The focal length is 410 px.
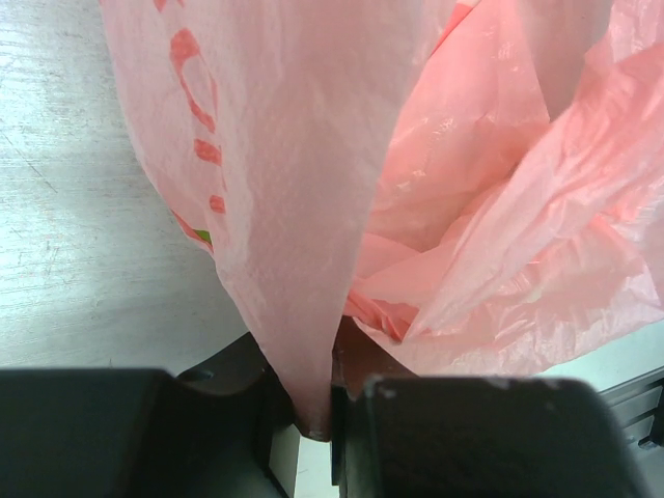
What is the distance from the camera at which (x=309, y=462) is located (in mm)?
188

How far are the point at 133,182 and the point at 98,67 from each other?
0.110 ft

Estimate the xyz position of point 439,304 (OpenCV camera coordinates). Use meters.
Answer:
(0.046, 0.021, 0.170)

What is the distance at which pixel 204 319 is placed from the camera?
0.149m

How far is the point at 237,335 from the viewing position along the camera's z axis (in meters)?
0.157

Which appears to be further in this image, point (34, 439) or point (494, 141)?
point (494, 141)

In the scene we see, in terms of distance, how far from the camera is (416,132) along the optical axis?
16.2cm

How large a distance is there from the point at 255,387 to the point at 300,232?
2.8 cm

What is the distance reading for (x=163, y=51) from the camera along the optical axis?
0.101 m

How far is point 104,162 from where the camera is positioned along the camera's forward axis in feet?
0.403

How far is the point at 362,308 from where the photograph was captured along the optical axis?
0.155 m

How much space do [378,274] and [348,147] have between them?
0.306ft

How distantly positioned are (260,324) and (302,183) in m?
0.030

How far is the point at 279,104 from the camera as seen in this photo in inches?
2.76

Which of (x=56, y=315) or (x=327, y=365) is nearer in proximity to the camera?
(x=327, y=365)

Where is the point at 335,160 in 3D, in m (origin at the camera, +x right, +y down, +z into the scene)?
(0.001, -0.017, 0.073)

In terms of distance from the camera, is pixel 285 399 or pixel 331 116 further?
pixel 285 399
